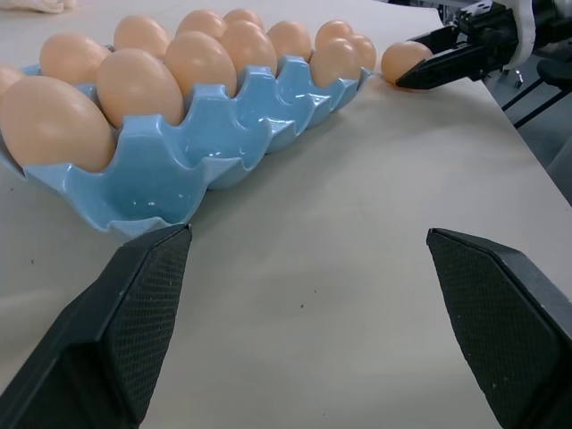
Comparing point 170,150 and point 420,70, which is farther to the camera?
point 420,70

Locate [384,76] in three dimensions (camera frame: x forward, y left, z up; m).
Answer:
(0.338, -0.098, 0.135)

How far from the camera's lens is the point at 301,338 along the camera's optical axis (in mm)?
127

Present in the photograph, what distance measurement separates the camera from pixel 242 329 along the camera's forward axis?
0.127 metres

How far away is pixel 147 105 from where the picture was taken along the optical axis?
170 mm

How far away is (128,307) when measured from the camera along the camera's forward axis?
64 mm

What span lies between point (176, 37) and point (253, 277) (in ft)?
0.475

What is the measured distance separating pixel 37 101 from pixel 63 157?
0.026 m

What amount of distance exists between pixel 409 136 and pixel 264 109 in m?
0.117

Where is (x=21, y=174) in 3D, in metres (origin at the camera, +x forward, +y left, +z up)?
(0.147, 0.111, 0.017)

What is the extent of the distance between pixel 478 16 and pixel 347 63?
0.480 ft

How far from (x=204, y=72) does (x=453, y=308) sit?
6.72 inches

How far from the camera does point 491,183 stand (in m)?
0.226

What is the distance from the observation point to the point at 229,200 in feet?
0.589

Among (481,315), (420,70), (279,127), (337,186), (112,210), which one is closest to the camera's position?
(481,315)

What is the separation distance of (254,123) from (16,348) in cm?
14.5

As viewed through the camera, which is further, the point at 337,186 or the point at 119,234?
the point at 337,186

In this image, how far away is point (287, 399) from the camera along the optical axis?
11.0cm

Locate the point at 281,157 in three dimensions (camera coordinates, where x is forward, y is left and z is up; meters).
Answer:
(0.216, 0.001, 0.036)

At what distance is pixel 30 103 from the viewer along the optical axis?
5.66 inches

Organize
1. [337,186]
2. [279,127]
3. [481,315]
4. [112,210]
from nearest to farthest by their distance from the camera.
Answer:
[481,315] < [112,210] < [279,127] < [337,186]

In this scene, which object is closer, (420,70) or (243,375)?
(243,375)

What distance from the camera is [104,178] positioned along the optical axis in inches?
5.83
